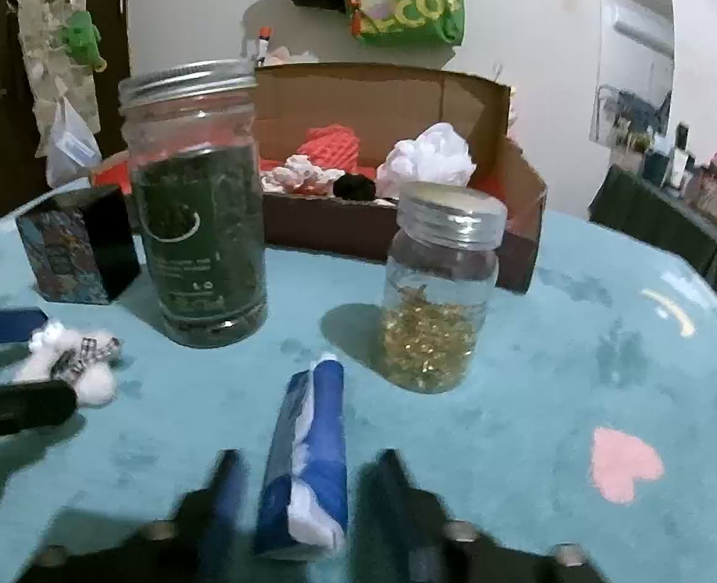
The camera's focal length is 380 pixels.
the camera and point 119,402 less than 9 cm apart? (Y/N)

N.

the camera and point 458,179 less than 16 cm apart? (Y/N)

N.

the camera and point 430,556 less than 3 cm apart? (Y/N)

N.

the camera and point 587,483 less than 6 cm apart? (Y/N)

N.

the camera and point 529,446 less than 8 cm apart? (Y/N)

N.

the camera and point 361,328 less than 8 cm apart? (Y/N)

N.

